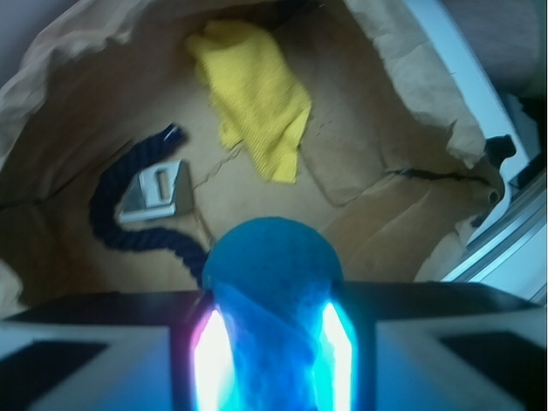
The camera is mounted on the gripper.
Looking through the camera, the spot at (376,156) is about 0.237m away.
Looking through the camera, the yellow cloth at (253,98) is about 0.200m away.
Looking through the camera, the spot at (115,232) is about 0.237m away.
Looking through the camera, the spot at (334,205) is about 0.244m away.
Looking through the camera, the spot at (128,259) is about 0.242m away.
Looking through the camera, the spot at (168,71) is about 0.221m away.
